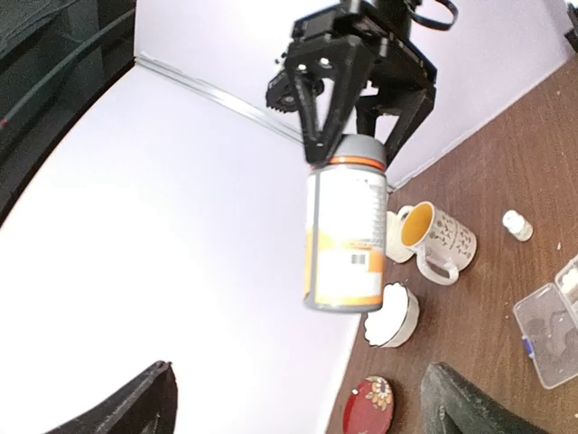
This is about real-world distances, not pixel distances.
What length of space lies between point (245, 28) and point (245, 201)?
0.46m

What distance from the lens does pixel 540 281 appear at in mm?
320

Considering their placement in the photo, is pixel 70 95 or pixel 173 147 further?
pixel 70 95

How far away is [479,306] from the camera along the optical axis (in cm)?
41.2

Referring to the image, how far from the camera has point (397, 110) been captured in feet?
0.69

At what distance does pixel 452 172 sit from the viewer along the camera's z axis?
2.119 ft

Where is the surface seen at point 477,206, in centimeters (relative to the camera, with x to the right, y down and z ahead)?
(34.9, -3.8, 52.0)

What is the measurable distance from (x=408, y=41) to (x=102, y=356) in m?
0.75

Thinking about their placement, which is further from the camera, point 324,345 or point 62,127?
point 62,127

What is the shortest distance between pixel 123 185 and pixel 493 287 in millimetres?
836

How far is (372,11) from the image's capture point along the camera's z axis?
0.14 m

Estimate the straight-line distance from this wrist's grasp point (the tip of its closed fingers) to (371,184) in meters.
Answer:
0.12

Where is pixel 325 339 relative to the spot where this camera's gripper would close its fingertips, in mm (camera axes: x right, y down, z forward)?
(70, 231, 634)

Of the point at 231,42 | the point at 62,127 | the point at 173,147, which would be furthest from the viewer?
the point at 62,127

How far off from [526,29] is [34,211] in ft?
3.97

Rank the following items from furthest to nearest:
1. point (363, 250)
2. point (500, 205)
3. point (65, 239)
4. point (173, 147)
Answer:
point (173, 147)
point (65, 239)
point (500, 205)
point (363, 250)

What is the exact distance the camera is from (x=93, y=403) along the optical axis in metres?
0.49

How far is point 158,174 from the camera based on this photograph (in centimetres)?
74.1

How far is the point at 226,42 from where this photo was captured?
2.319 feet

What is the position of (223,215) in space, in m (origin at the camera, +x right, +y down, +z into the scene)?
(-0.188, -0.027, 0.762)

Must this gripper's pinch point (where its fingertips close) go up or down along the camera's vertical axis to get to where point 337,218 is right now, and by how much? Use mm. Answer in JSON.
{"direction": "up", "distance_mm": 58}

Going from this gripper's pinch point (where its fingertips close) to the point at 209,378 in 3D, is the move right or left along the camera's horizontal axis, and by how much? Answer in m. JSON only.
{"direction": "left", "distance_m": 0.198}

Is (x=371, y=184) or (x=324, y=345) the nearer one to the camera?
(x=371, y=184)

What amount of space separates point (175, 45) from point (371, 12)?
0.84 meters

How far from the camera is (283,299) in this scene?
0.73m

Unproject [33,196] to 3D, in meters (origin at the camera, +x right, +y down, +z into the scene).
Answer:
(-0.692, -0.078, 0.591)

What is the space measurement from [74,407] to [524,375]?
0.83 meters
